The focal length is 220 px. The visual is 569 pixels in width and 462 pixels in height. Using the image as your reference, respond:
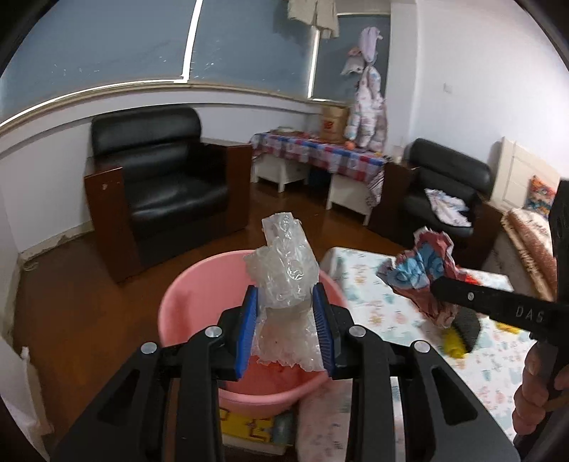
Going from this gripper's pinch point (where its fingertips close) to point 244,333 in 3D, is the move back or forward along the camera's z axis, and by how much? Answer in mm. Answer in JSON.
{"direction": "back", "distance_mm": 50}

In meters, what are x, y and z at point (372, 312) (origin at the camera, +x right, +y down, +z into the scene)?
(0.128, 0.115, 0.291)

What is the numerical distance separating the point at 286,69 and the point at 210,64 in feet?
2.997

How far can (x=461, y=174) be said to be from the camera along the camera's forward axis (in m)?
1.299

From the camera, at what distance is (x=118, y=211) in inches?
28.02

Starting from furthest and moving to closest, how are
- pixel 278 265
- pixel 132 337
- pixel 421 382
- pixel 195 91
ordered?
pixel 195 91 > pixel 132 337 > pixel 278 265 > pixel 421 382

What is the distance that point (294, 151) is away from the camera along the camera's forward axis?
69.57 inches

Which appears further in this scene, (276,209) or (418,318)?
(276,209)

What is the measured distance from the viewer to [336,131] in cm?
173.9

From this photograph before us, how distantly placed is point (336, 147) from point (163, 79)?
1420mm

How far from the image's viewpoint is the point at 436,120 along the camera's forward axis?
142.9 centimetres

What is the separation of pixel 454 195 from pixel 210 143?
5.873 ft

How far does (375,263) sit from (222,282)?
0.273 m

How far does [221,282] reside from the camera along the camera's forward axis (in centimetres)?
31.9

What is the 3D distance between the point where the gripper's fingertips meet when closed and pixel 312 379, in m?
0.108

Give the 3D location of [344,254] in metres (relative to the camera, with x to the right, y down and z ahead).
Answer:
(0.109, 0.037, 0.391)

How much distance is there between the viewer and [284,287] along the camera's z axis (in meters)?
0.112

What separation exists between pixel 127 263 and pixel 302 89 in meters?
2.433

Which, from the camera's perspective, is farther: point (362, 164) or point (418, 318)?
point (362, 164)

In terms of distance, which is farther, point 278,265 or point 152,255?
point 152,255

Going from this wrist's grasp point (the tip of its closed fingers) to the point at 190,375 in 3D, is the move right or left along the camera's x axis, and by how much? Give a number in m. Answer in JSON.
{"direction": "left", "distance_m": 0.028}

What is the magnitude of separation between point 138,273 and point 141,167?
2.037ft

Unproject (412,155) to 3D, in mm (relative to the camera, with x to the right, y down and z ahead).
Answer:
(1105, -680, 1576)

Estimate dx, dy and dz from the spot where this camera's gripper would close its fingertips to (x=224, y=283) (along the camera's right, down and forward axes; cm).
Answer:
(-9.3, 4.1, 19.4)

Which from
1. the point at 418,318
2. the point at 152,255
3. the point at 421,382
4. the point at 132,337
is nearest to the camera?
the point at 421,382

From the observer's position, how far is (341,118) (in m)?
1.677

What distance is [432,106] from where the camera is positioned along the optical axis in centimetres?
139.6
